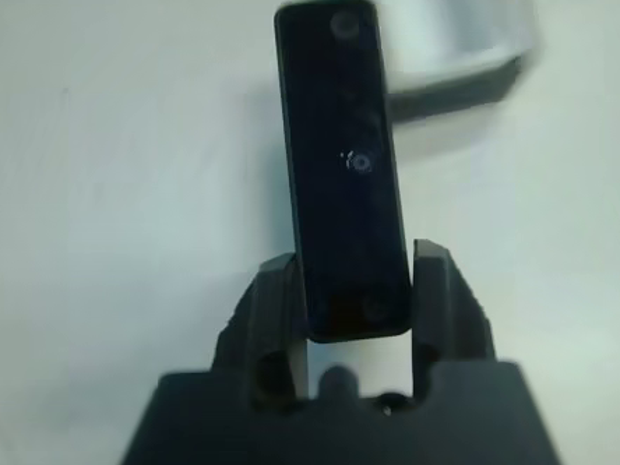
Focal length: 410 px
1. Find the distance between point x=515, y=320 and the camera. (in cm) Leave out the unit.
13.3
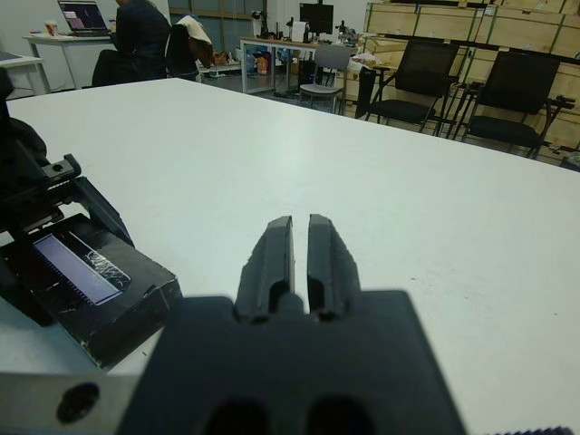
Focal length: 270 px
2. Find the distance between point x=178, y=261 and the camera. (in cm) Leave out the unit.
19.4
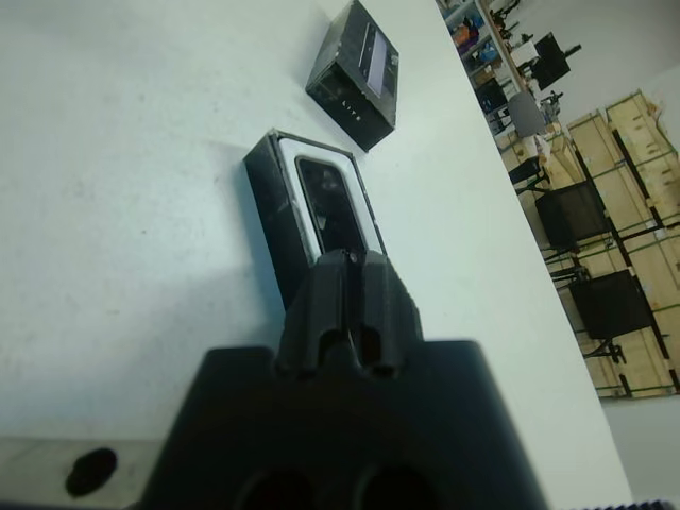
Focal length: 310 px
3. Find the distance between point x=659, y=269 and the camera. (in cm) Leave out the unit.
221.1
